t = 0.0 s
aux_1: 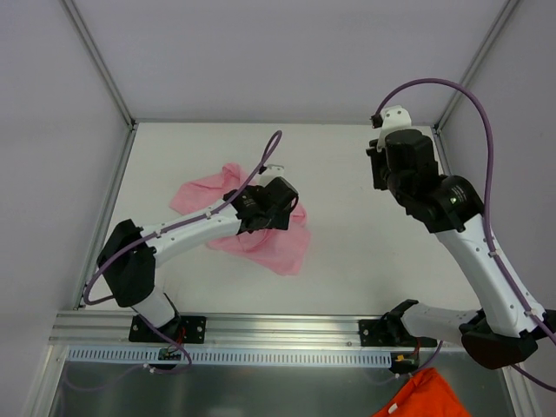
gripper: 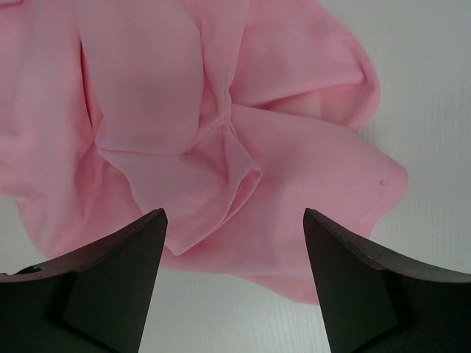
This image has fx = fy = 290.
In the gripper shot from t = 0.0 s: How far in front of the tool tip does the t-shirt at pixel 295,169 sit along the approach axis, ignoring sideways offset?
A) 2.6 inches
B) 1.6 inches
A
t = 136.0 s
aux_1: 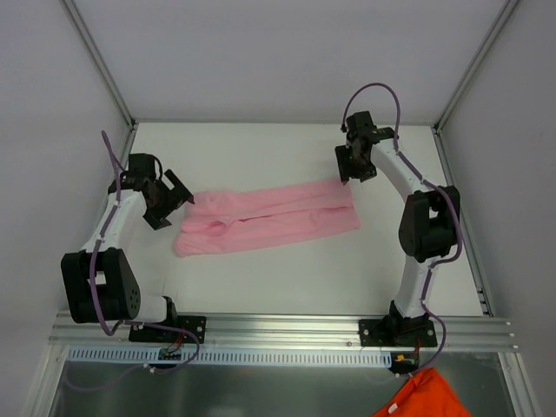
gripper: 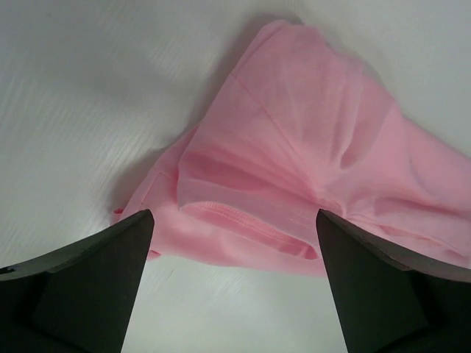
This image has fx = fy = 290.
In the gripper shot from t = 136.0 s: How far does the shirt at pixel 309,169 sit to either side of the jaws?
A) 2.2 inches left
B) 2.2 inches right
B
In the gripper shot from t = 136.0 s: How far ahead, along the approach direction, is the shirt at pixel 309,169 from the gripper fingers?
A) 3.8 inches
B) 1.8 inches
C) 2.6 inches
C
